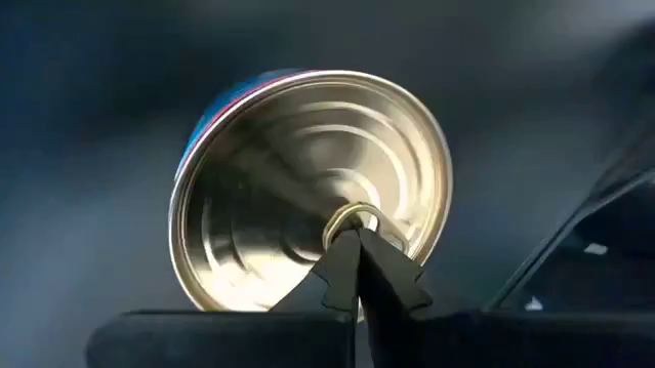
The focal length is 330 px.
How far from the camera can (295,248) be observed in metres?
0.127

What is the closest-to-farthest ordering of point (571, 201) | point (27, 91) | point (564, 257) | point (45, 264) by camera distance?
point (27, 91) → point (45, 264) → point (571, 201) → point (564, 257)

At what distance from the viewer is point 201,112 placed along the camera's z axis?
0.105m

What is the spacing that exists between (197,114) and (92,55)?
0.030 m

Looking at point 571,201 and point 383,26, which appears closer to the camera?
point 383,26

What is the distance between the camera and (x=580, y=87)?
0.471 feet

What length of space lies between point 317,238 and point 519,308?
16.5cm

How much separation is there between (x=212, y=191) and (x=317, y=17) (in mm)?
65

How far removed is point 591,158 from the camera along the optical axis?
0.546 ft

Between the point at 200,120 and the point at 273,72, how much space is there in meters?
0.028

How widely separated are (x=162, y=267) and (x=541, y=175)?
0.175m

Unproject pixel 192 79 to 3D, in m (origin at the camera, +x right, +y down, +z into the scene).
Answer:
(-0.041, -0.031, 0.100)

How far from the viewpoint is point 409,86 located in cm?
12.0

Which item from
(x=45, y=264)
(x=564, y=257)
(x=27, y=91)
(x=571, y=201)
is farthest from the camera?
(x=564, y=257)

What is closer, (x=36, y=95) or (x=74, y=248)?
(x=36, y=95)

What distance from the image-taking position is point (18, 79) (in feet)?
0.290

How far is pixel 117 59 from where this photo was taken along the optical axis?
92 millimetres

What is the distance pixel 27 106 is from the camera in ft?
0.300

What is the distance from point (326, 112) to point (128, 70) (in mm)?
60

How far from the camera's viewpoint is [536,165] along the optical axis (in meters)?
0.157

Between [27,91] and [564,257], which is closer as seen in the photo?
[27,91]

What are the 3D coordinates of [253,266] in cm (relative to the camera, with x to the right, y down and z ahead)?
(-2.8, 3.1, 12.4)

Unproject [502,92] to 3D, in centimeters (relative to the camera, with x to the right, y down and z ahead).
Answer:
(7.0, -3.7, 13.3)
